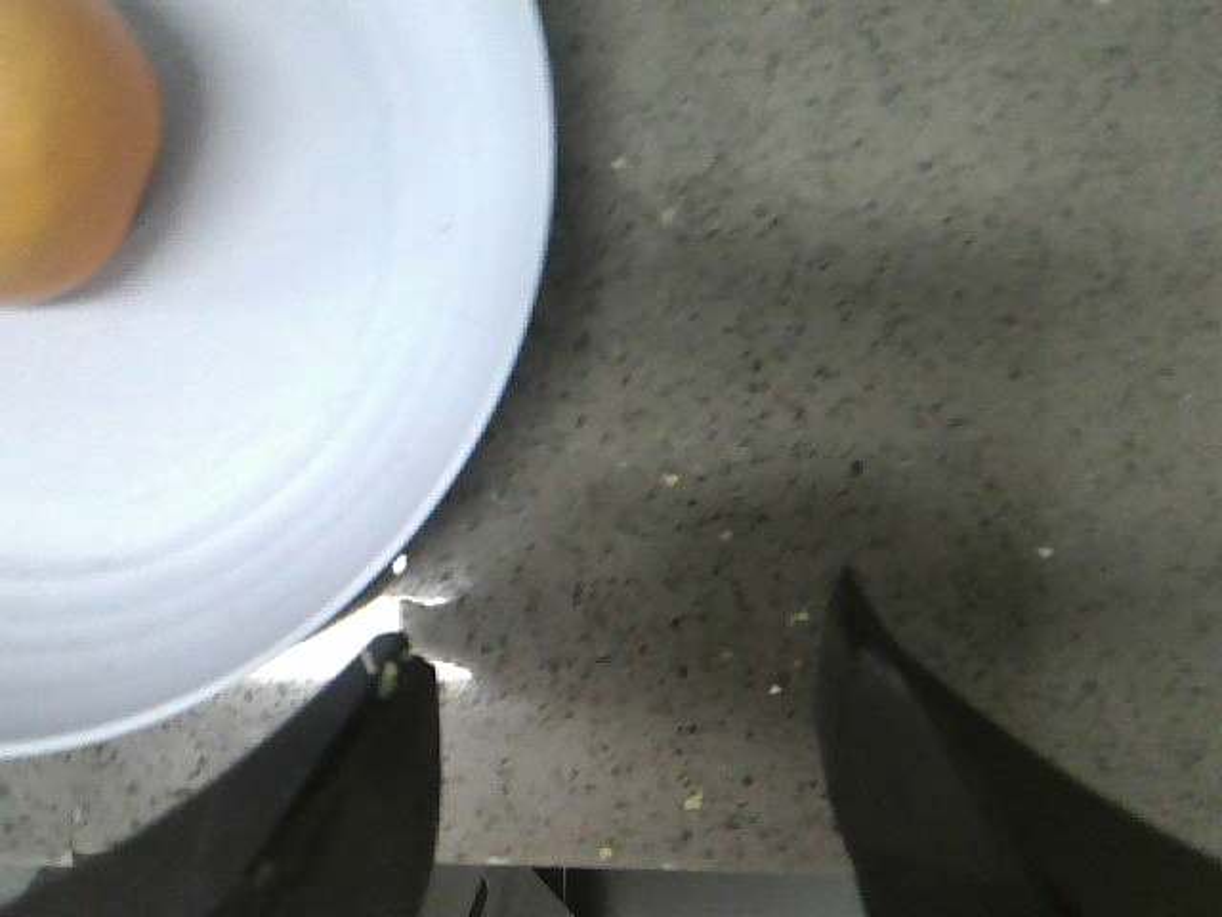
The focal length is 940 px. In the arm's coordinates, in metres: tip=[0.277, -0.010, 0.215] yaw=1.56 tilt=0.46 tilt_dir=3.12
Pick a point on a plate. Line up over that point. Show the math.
Plate: at (235, 419)
Going straight down, the gripper lands at: (625, 621)
Offset right in the picture ≈ -0.088 m
Offset up in the picture ≈ 0.049 m
Picture right, in the arm's axes = (cos(yaw), sin(yaw)) = (cos(1.56), sin(1.56)) = (0.011, 1.000)
Picture up, in the arm's axes = (-sin(yaw), cos(yaw)) = (-1.000, 0.011)
Move = offset right × picture right + offset up × picture up = -0.088 × (0.011, 1.000) + 0.049 × (-1.000, 0.011) = (-0.050, -0.087) m
New position = tip + move = (0.277, -0.010) + (-0.050, -0.087) = (0.227, -0.097) m
Distance to move = √((-0.050)² + (-0.087)²) = 0.100 m
Lined up before the move (within 0.02 m)? 0.100 ≥ 0.02, so no
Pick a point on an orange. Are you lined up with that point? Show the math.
Orange: at (79, 85)
Going straight down, the gripper lands at: (625, 621)
Offset right in the picture ≈ -0.100 m
Offset up in the picture ≈ 0.107 m
Picture right, in the arm's axes = (cos(yaw), sin(yaw)) = (cos(1.56), sin(1.56)) = (0.011, 1.000)
Picture up, in the arm's axes = (-sin(yaw), cos(yaw)) = (-1.000, 0.011)
Move = offset right × picture right + offset up × picture up = -0.100 × (0.011, 1.000) + 0.107 × (-1.000, 0.011) = (-0.108, -0.099) m
New position = tip + move = (0.277, -0.010) + (-0.108, -0.099) = (0.169, -0.109) m
Distance to move = √((-0.108)² + (-0.099)²) = 0.147 m
Lined up (within 0.02 m)? 0.147 ≥ 0.02, so no
